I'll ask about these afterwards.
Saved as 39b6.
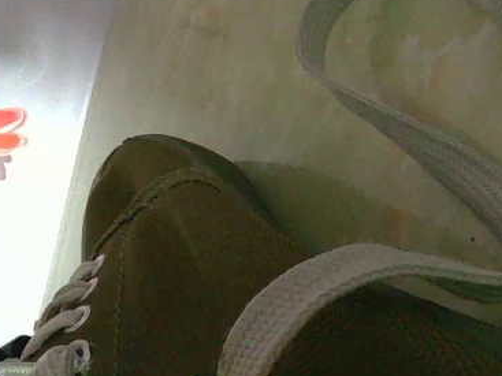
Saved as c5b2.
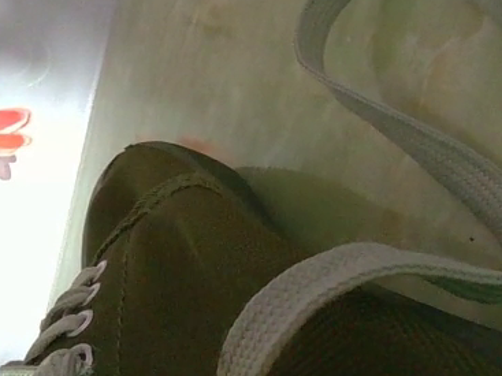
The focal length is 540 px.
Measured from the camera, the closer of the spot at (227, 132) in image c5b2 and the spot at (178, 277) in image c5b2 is the spot at (178, 277) in image c5b2.
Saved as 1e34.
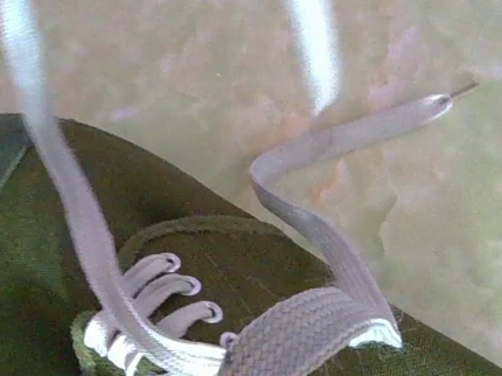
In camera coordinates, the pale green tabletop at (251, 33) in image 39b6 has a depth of 218 mm.
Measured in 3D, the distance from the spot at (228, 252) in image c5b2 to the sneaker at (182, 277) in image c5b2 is 15 mm.
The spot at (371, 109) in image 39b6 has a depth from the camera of 141 mm.
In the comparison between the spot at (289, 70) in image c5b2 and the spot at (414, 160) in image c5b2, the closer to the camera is the spot at (414, 160) in image c5b2.
